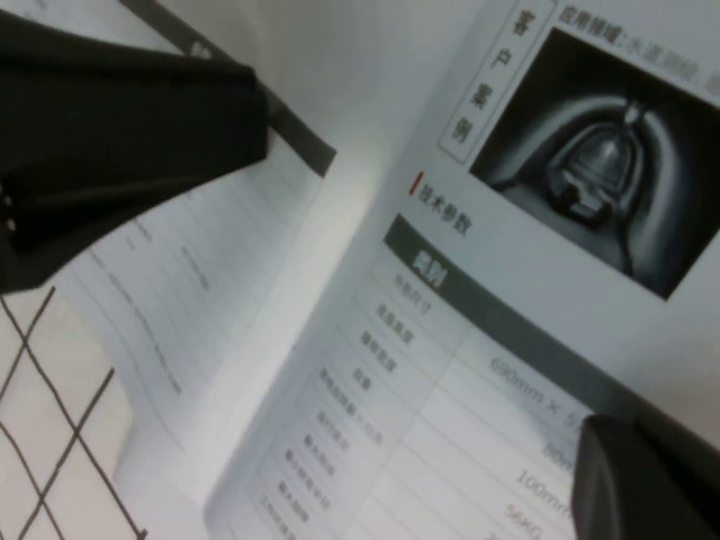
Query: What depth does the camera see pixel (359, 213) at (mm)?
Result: 171 millimeters
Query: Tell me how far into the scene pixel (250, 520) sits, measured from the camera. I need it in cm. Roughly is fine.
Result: 20 centimeters
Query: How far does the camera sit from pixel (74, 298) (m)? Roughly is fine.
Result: 0.25 meters
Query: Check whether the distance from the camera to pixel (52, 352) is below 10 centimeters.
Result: No
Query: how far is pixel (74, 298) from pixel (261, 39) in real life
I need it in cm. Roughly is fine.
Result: 13 centimeters
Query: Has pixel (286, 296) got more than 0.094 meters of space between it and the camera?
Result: Yes
